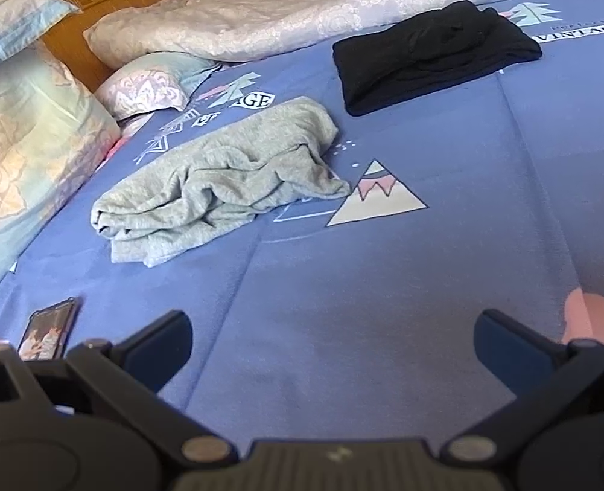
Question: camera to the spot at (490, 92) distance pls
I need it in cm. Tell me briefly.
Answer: The camera is separated from the spot at (490, 92) by 43.1 cm.

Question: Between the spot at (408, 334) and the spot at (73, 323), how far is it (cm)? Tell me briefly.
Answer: Measured in 3D, the distance from the spot at (73, 323) to the spot at (408, 334) is 32.1 cm.

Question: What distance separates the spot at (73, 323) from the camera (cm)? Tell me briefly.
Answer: In this image, the depth of the spot at (73, 323) is roughly 39.4 cm.

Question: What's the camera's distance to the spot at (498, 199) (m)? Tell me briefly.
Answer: Relative to the camera, the spot at (498, 199) sits at a depth of 0.300 m.

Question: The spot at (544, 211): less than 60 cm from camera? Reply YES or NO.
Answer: YES

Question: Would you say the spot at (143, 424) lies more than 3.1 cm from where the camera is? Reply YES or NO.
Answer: YES

